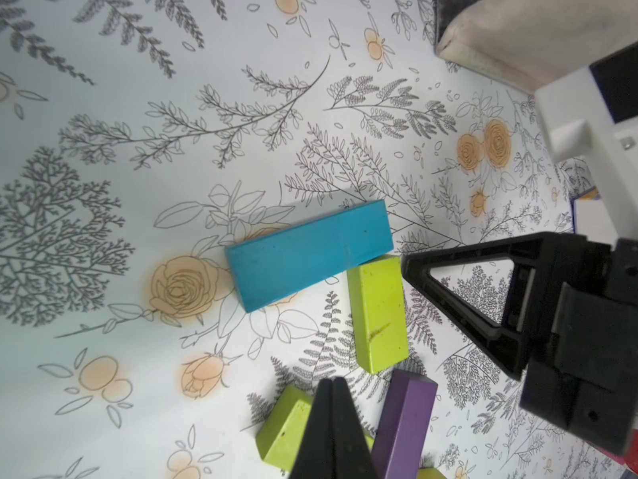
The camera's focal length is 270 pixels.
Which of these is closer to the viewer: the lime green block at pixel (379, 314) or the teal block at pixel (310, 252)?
teal block
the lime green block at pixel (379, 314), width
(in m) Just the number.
0.033
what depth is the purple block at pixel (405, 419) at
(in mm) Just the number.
167
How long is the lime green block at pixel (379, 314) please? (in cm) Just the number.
6.1
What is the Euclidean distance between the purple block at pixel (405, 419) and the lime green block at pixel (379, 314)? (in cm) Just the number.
6.8
